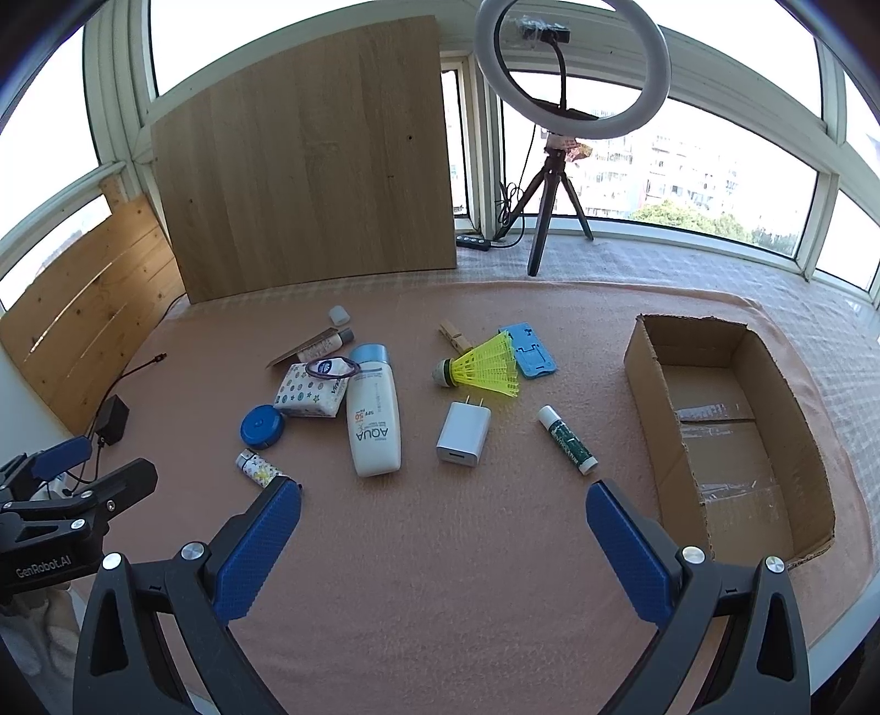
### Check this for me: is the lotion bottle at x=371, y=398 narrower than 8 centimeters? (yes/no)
yes

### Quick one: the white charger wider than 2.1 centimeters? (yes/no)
yes

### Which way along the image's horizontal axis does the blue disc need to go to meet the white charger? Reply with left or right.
right

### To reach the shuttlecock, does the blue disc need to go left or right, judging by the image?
right

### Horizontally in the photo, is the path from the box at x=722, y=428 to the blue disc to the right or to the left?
left

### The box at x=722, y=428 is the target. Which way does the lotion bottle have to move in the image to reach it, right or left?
right

